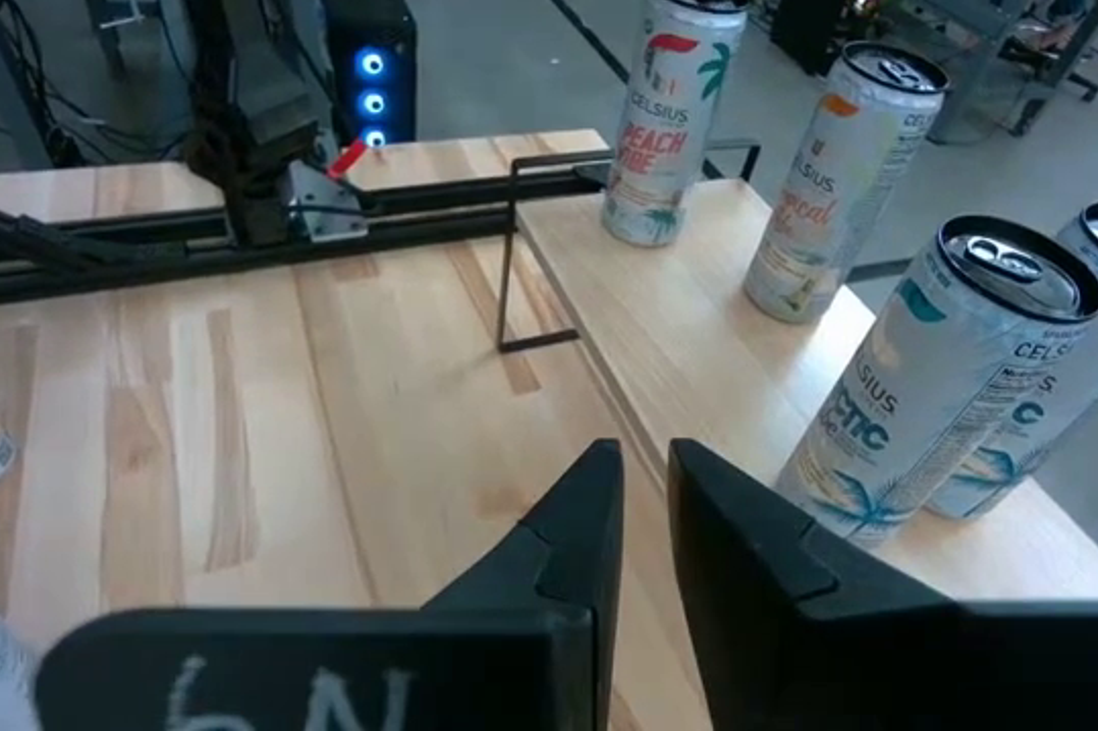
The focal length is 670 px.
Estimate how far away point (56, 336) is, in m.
0.502
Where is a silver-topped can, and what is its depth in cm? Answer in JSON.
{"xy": [995, 304], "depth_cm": 20.2}
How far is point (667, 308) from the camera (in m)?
0.414
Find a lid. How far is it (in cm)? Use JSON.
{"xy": [1027, 273], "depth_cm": 21.3}
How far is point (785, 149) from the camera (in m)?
2.685
